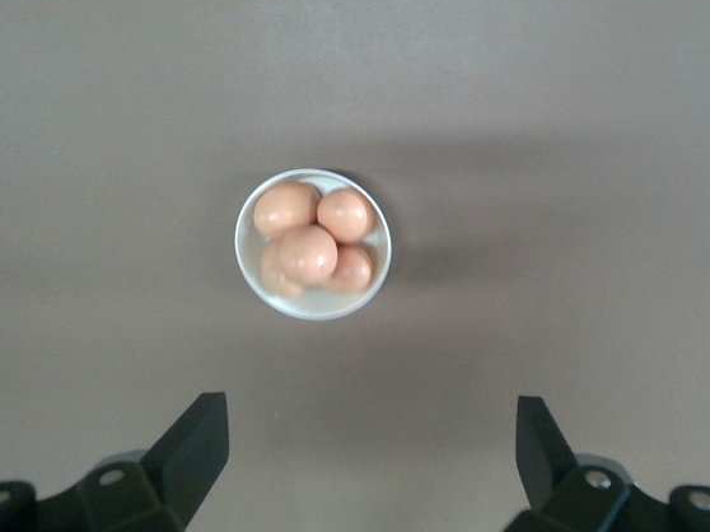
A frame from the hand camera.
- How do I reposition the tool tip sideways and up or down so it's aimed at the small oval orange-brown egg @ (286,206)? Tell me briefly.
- Move 7.9 cm left and 5.2 cm up.
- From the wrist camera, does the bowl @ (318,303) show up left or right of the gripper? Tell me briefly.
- Left, as far as I can tell.
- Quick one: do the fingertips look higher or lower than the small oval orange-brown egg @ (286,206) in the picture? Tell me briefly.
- In the picture, the fingertips appear lower than the small oval orange-brown egg @ (286,206).
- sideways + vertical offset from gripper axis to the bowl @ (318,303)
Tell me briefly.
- You'd move 6.1 cm left and 2.8 cm down.
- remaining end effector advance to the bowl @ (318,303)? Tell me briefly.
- 23.2 cm or so.
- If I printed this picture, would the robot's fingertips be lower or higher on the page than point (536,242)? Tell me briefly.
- The robot's fingertips are lower in the picture.
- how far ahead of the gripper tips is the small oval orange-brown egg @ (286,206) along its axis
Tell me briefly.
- About 21.2 cm along the axis.
